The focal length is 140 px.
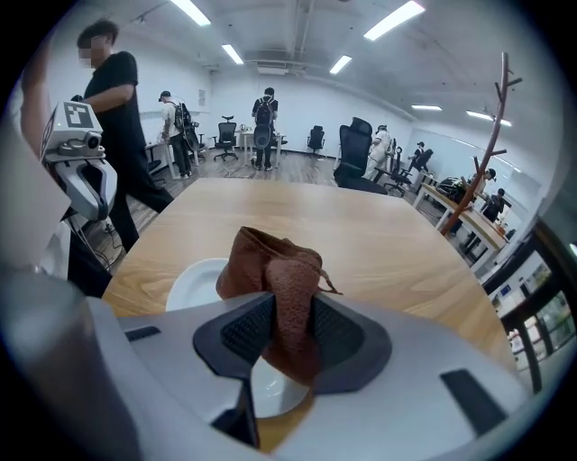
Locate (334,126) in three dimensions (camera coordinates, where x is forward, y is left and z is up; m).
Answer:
(4.055, -1.503, 3.593)

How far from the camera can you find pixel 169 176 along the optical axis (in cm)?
242.4

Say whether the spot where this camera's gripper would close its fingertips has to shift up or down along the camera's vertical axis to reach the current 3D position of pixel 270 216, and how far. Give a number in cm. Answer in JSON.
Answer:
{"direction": "up", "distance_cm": 7.6}

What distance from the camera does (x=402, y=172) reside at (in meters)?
3.118

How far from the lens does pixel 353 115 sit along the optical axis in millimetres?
3722

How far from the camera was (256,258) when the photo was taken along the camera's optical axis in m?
0.115

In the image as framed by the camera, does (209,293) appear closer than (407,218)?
Yes

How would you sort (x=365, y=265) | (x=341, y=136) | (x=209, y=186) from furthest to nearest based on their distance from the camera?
(x=341, y=136) > (x=209, y=186) > (x=365, y=265)

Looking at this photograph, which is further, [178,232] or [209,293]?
[178,232]

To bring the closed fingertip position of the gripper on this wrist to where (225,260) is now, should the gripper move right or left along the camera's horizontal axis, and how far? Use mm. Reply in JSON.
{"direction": "left", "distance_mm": 78}

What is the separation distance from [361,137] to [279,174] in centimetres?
199.2

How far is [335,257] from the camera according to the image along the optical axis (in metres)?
0.211

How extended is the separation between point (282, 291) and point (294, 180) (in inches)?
114.41

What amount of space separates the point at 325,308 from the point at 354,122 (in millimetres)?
1852

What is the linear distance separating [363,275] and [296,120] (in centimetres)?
543.5

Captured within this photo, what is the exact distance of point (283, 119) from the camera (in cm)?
402.3

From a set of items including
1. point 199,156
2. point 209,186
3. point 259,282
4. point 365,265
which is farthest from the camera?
point 199,156

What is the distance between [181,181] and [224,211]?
303.8cm

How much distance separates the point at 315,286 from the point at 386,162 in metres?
3.522

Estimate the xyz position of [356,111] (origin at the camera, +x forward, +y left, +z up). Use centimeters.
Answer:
(360.5, -226.3, 406.9)

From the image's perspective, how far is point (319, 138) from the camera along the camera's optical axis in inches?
172.25

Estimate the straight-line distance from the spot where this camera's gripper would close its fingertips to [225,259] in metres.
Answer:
0.098

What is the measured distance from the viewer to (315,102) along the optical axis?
11.817ft

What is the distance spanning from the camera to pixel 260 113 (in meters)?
1.998

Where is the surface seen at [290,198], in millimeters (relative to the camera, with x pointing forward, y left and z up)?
(345, 2, 75)

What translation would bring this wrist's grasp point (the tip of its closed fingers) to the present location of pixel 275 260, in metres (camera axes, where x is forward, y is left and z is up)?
(0.004, 0.006, 0.026)

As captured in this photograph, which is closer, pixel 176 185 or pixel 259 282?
pixel 259 282
